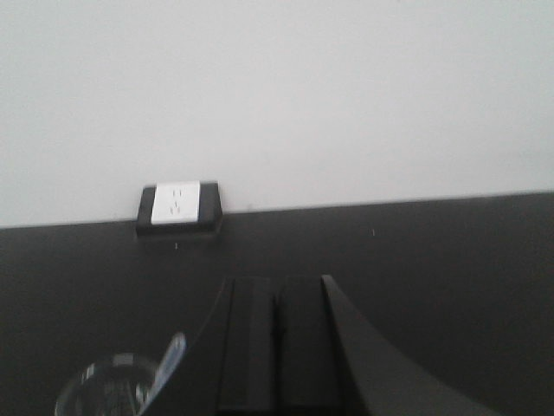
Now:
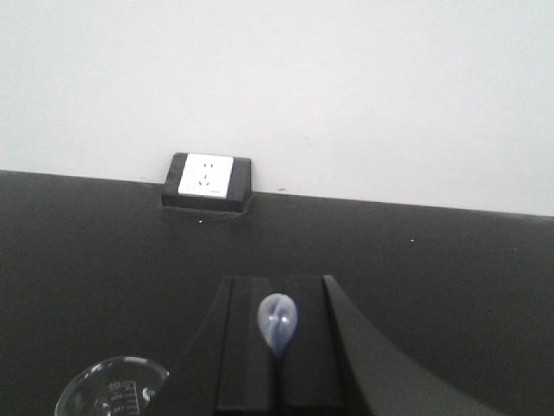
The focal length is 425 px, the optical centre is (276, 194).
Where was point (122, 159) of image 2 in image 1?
[92, 199]
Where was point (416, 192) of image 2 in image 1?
[373, 192]
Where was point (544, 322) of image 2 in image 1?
[497, 286]
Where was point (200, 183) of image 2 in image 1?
[171, 211]
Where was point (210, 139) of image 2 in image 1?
[176, 169]
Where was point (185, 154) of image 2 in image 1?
[154, 187]
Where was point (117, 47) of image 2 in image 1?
[76, 94]
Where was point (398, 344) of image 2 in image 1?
[369, 323]
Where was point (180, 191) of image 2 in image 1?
[153, 221]
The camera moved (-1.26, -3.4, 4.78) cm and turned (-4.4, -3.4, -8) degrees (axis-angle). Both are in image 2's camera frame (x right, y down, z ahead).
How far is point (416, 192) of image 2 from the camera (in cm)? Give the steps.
Match in image 1: (373, 192)
Lens distortion: small
With the camera's turn undone = (373, 192) rotated by (4.4, 3.4, 8) degrees = (402, 175)
Shift in y = 175 - 192 = -17 px
Pixels from centre = 175 - 194 = -19 px
Depth = (focal length × move down - pixels from centre × move ahead) / shift = (425 × (-3.4) - (-19) × 4.78) / (-17) = (-1445 - (-90.82)) / (-17) = -1354.18 / (-17) = 79.7 cm
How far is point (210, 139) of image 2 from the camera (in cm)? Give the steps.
Match in image 1: (176, 169)
Lens distortion: small
With the camera's turn undone = (176, 169) rotated by (4.4, 3.4, 8) degrees = (208, 125)
Shift in y = 125 - 139 = -14 px
Pixels from centre = 125 - 194 = -69 px
Depth = (focal length × move down - pixels from centre × move ahead) / shift = (425 × (-3.4) - (-69) × 4.78) / (-14) = (-1445 - (-329.82)) / (-14) = -1115.18 / (-14) = 79.7 cm
